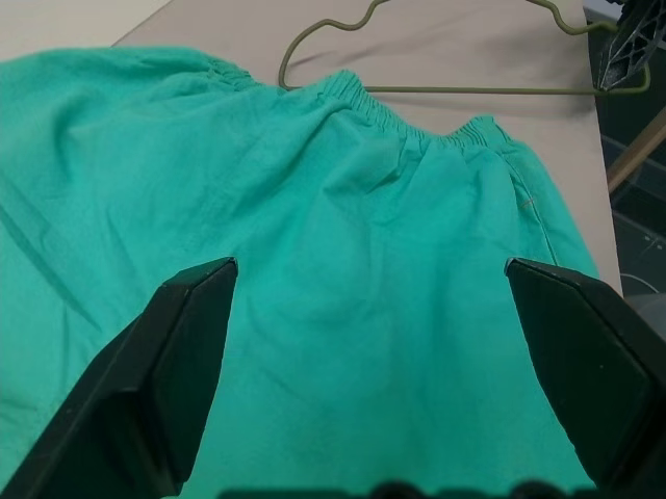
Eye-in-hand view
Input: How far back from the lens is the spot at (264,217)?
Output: about 21.1 centimetres
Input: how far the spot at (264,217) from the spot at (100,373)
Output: about 15.4 centimetres
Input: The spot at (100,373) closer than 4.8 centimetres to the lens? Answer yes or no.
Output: no
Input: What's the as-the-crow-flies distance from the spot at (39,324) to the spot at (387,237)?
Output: about 16.3 centimetres
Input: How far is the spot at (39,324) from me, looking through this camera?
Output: about 17.0 centimetres
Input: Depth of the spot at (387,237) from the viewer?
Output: about 21.4 centimetres
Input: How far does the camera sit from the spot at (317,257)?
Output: about 19.7 centimetres
